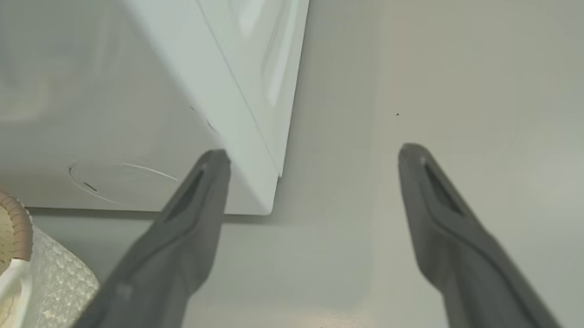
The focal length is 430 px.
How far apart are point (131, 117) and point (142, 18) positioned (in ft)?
0.300

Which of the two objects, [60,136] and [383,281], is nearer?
[60,136]

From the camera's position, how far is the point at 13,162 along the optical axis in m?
0.365

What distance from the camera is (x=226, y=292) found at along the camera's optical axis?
40.4cm

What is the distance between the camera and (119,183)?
0.381 meters

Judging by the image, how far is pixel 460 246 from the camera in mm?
74

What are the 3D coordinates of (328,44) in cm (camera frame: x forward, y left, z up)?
(51.8, -4.6, 14.9)

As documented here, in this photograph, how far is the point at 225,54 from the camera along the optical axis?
0.288 m

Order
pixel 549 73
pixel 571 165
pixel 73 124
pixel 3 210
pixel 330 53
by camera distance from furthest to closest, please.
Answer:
1. pixel 330 53
2. pixel 549 73
3. pixel 571 165
4. pixel 3 210
5. pixel 73 124

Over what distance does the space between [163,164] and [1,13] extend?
6.26 inches

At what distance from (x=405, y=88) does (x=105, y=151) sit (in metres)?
0.309

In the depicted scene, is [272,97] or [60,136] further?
[272,97]

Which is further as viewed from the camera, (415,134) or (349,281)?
(415,134)

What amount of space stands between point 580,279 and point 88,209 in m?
0.457

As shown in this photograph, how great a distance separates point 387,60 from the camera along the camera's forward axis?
48.8 cm

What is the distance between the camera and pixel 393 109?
0.454 m

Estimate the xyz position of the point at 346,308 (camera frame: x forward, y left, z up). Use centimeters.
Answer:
(37.4, -4.6, -12.1)

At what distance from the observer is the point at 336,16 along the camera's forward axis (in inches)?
21.20

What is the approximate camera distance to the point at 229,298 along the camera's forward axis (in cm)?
40.1

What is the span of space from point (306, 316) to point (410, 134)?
0.201 meters

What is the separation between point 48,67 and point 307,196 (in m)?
0.260

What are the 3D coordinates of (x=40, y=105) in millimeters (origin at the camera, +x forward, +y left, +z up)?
(275, 162, 38)

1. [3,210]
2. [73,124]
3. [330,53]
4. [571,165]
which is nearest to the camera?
[73,124]
